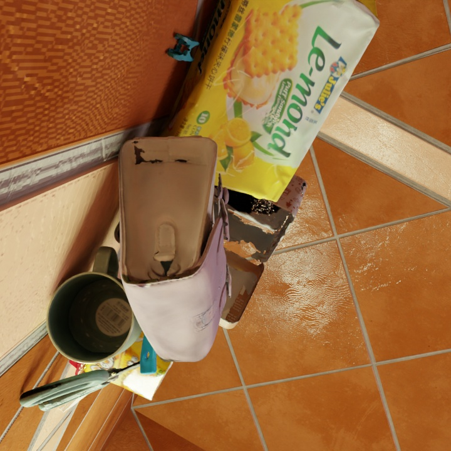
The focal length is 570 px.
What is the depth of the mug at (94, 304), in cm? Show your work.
Endpoints: (98, 249), (129, 347)
Actual size: about 10.3 cm
Size in pixels = sqrt((129 - 98)^2 + (347 - 249)^2) = 103 px
Distance = focal length * actual size / size in pixels = 570 * 10.3 / 103 = 57.0 cm
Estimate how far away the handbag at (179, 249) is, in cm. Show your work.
Endpoints: (169, 136), (174, 361)
Actual size: about 21.1 cm
Size in pixels = sqrt((174 - 169)^2 + (361 - 136)^2) = 225 px
Distance = focal length * actual size / size in pixels = 570 * 21.1 / 225 = 53.5 cm
